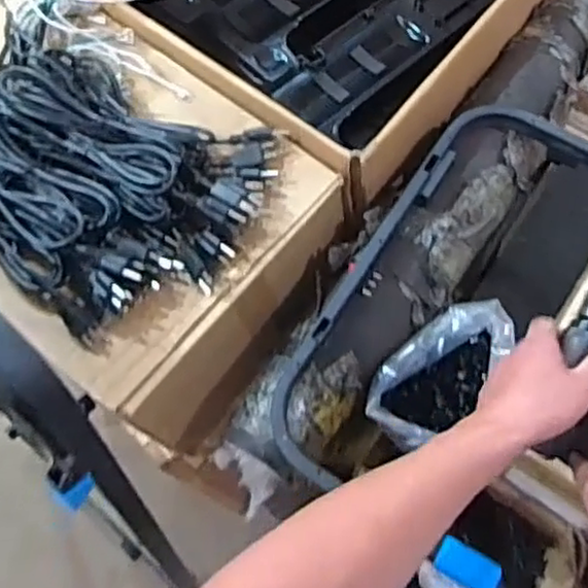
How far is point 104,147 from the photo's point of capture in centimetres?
81.9

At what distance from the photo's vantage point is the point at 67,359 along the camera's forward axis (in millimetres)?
771

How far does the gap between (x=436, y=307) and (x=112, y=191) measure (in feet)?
1.256

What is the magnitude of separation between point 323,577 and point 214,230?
1.351 feet

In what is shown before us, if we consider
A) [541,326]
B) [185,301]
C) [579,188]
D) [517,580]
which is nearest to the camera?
[541,326]

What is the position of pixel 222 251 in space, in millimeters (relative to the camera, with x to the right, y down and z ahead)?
(-72, -47, 782)

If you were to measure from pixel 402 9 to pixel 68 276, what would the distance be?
2.001ft

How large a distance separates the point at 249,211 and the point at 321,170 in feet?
0.324

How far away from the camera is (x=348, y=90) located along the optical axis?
0.989 metres

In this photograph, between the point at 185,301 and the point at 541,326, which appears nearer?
the point at 541,326

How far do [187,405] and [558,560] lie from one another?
18.57 inches

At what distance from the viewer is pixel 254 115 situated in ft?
2.790

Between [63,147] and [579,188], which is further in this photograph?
[579,188]

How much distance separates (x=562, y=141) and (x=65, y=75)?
594 millimetres

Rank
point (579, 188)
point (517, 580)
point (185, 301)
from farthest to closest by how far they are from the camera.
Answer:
point (579, 188) → point (517, 580) → point (185, 301)

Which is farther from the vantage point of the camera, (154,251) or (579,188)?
(579,188)

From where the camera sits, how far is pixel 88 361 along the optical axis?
76.7 centimetres

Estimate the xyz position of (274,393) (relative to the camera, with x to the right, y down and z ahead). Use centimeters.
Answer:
(-1.6, 9.6, 74.9)

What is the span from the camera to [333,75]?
1000 millimetres

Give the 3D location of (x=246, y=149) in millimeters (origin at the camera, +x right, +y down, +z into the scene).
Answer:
(-53, -165, 822)

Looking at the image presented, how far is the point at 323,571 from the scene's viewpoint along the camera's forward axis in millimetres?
499

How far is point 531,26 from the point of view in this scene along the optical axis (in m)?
0.918

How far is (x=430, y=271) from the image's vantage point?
827 mm
